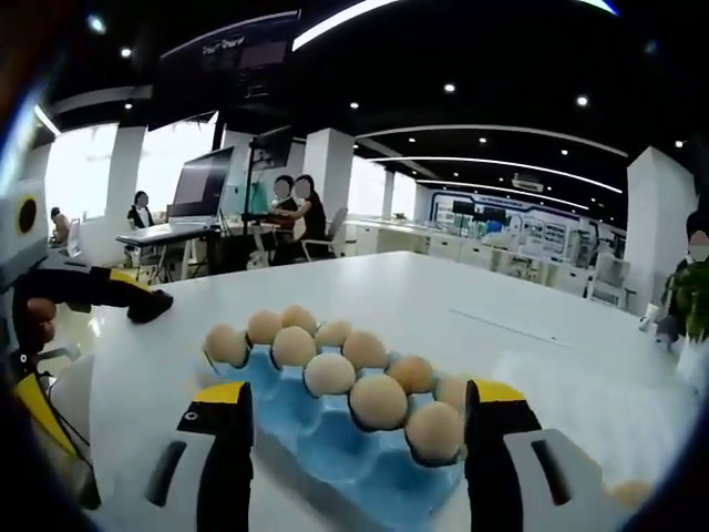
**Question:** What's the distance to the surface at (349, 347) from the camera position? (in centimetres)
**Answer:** Approximately 20.8 cm.

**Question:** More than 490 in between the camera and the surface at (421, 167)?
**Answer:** No.

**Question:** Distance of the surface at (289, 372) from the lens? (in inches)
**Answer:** Approximately 6.8 in.

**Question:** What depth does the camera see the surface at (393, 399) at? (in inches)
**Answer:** Approximately 5.5 in.

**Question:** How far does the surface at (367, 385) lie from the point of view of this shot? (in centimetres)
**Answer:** Approximately 14.9 cm.

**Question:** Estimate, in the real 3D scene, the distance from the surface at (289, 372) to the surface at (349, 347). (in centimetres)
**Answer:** Approximately 6.1 cm.

